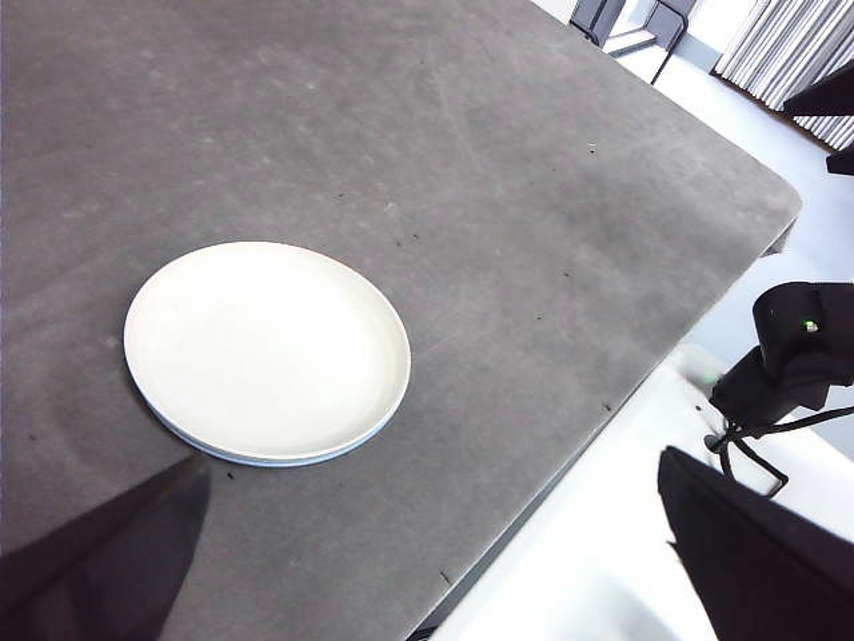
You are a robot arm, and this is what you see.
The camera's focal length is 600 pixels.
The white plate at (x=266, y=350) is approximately 21.0cm in width.
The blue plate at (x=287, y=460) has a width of 21.0cm.
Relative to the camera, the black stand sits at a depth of 49.1cm.
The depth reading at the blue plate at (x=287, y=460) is 41.2cm.
